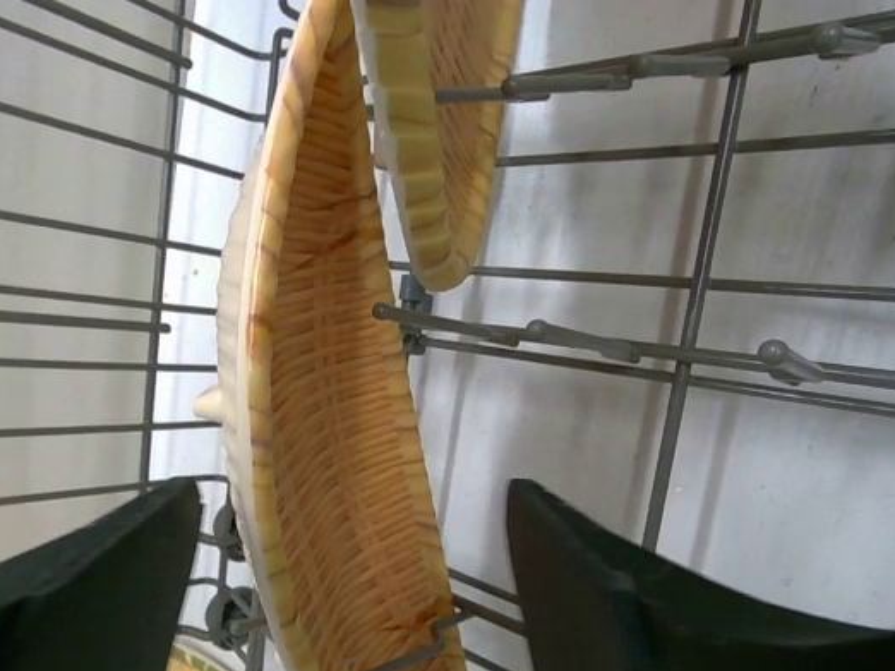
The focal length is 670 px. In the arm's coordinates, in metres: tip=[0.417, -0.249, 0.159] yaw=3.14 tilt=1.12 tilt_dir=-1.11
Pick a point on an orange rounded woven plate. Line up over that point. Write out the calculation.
Orange rounded woven plate: at (311, 402)
Spot straight below the gripper: (359, 494)
Error right in the picture ≈ -0.021 m
Error up in the picture ≈ 0.022 m
Picture right, in the arm's axes = (cos(yaw), sin(yaw)) = (cos(3.14), sin(3.14)) = (-1.000, 0.002)
Picture up, in the arm's axes = (-sin(yaw), cos(yaw)) = (-0.002, -1.000)
Move = error right × picture right + error up × picture up = -0.021 × (-1.000, 0.002) + 0.022 × (-0.002, -1.000) = (0.021, -0.022) m
New position = tip + move = (0.417, -0.249) + (0.021, -0.022) = (0.438, -0.271) m
Length of the move = √(0.021² + (-0.022)²) = 0.030 m
Lined up before moving (within 0.02 m)? 0.030 ≥ 0.02, so no
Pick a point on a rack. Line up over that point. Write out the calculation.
Rack: at (787, 369)
Spot straight below the gripper: (359, 494)
Error right in the picture ≈ 0.060 m
Error up in the picture ≈ 0.032 m
Picture right, in the arm's axes = (cos(yaw), sin(yaw)) = (cos(3.14), sin(3.14)) = (-1.000, 0.002)
Picture up, in the arm's axes = (-sin(yaw), cos(yaw)) = (-0.002, -1.000)
Move = error right × picture right + error up × picture up = 0.060 × (-1.000, 0.002) + 0.032 × (-0.002, -1.000) = (-0.060, -0.032) m
New position = tip + move = (0.417, -0.249) + (-0.060, -0.032) = (0.357, -0.281) m
Length of the move = √((-0.060)² + (-0.032)²) = 0.068 m
Lined up before moving (within 0.02 m)? 0.068 ≥ 0.02, so no
